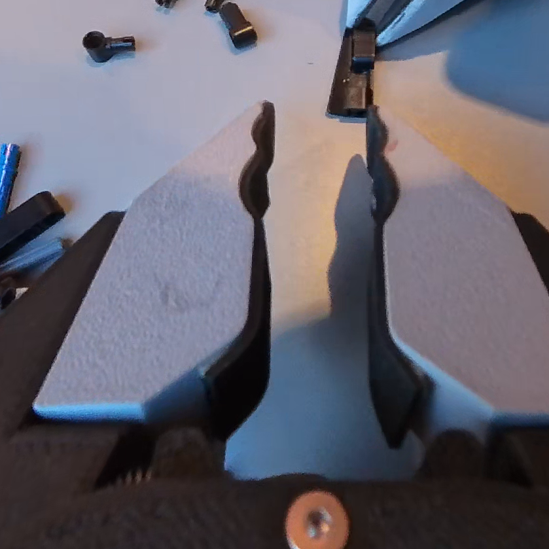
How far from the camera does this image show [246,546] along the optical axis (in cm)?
5.6

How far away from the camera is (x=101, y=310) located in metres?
0.08

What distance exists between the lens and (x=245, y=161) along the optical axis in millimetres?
106

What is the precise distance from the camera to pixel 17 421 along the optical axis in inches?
2.79

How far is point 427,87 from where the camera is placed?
0.17 metres

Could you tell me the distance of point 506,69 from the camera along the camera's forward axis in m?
0.17

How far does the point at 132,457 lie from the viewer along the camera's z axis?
71 millimetres

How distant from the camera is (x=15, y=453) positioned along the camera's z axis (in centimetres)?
6.8
